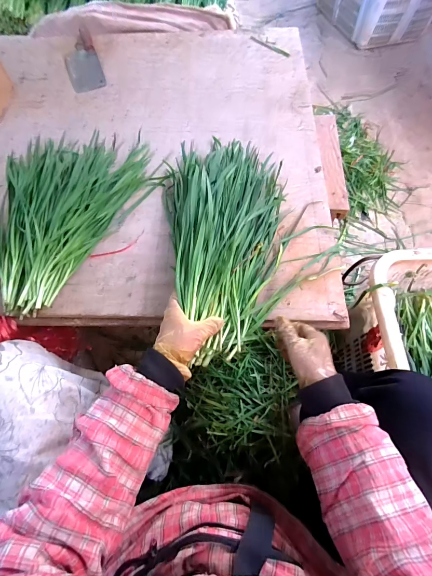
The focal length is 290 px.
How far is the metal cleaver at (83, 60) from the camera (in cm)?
80.7
